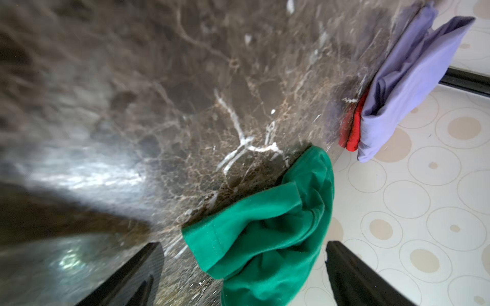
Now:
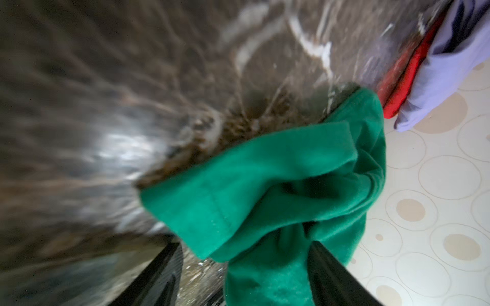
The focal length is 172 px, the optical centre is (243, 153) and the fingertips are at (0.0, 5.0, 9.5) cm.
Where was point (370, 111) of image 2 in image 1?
[317, 164]
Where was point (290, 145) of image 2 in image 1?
[257, 202]
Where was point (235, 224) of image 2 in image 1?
[226, 247]
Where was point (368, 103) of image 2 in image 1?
[315, 158]
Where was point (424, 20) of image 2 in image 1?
[351, 97]
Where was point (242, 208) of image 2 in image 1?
[230, 237]
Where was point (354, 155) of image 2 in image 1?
[299, 202]
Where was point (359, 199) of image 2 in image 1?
[305, 229]
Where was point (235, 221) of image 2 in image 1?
[226, 245]
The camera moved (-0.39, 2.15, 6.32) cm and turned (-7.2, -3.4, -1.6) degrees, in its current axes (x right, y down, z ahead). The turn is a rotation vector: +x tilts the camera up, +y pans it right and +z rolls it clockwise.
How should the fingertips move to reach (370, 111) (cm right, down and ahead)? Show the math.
Match in image 1: (317, 164)
Lens distortion: small
Without the rotation = (317, 164) rotated by (7.2, 3.4, 1.6) degrees = (329, 145)
Parallax in x = 329 - 370 = -41 px
Pixels from centre = 329 - 243 = 86 px
Depth = (focal length × move right - pixels from centre × move ahead) / parallax = (172 × (-0.39) - 86 × 6.32) / (-41) = (-67.08 - 543.52) / (-41) = -610.6 / (-41) = 14.9 cm
Right of the camera ≈ 11.1 cm
Down from the camera ≈ -3.4 cm
Offset = (right, down, depth) - fingertips = (11.1, -3.4, 14.9) - (0.0, 5.0, 9.5) = (11.1, -8.4, 5.4) cm
Between the fingers? no
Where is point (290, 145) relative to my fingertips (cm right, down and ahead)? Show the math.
Match in image 1: (257, 202)
Lens distortion: small, but non-square pixels can throw off triangulation
Depth ≈ 7.8 cm
Right of the camera = (x - centre x) × depth / focal length = (290 - 243) × 7.8 / 172 = 2.1 cm
Down from the camera = (y - centre y) × depth / focal length = (145 - 153) × 7.8 / 172 = -0.4 cm
Offset = (right, down, depth) - fingertips = (2.1, -0.4, 7.8) - (0.0, 5.0, 9.5) = (2.1, -5.4, -1.7) cm
Between the fingers? no
